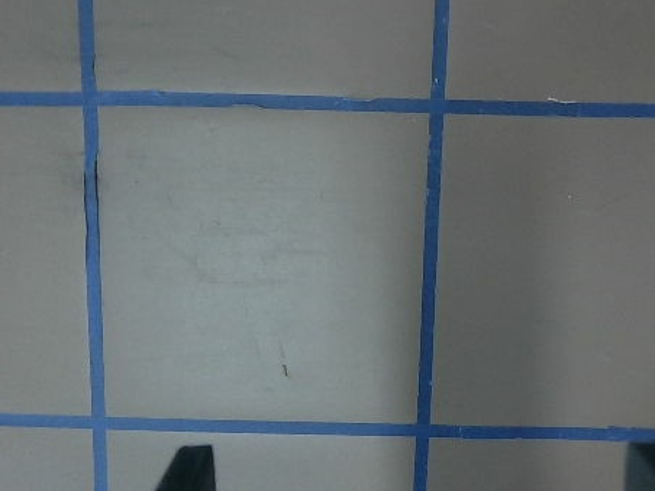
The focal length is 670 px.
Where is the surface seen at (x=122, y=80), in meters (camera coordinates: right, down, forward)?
(-0.141, -0.114, 0.467)

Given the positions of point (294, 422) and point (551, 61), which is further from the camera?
point (294, 422)

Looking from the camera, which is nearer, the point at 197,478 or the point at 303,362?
the point at 197,478

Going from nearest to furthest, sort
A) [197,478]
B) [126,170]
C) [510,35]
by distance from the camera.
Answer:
[197,478], [510,35], [126,170]

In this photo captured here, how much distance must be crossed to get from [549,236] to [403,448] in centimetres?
19.1

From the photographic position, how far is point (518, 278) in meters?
0.477

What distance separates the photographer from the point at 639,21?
43.9 centimetres

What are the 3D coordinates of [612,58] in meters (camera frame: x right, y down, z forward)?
(0.195, -0.128, 0.445)

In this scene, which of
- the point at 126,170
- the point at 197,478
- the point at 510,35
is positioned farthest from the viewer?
the point at 126,170

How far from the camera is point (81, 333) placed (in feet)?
1.651

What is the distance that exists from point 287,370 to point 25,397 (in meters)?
0.196

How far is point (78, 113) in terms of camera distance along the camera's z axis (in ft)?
1.551

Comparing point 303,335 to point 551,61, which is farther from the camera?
point 303,335

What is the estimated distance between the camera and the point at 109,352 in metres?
0.505

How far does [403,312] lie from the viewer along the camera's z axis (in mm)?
487

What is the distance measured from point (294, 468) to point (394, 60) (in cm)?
31.0

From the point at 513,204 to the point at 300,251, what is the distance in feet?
0.509

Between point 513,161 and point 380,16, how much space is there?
0.136m

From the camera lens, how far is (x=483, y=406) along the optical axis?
1.631ft

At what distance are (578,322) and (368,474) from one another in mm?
194

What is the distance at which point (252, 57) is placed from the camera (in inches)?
18.05

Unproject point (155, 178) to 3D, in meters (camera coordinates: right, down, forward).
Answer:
(-0.121, -0.047, 0.478)

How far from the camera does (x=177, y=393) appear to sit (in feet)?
1.668
